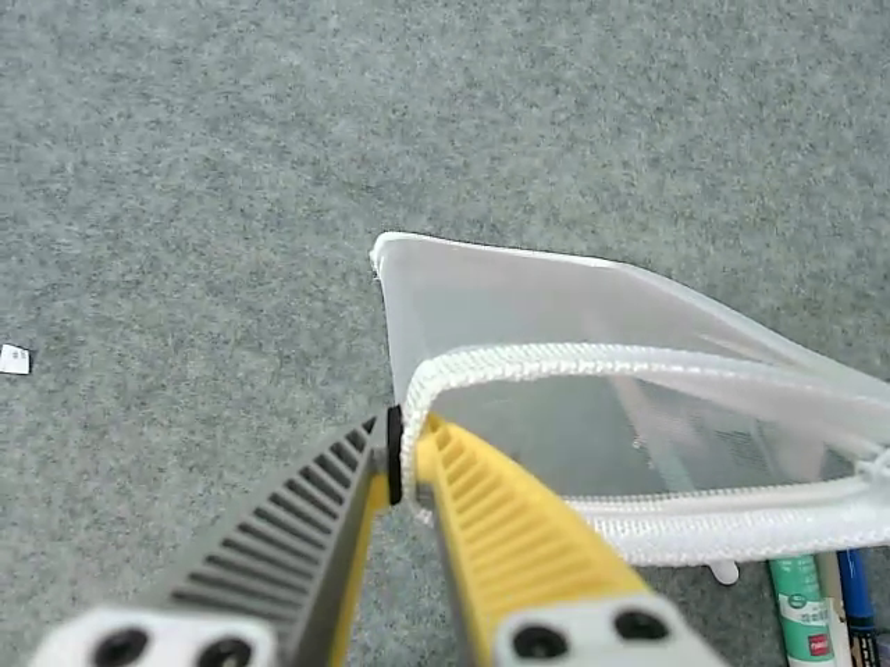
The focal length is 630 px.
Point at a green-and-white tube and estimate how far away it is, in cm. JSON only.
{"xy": [800, 614], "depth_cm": 29.9}
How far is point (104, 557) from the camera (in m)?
0.29
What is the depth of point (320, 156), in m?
0.33
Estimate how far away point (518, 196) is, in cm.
33.2
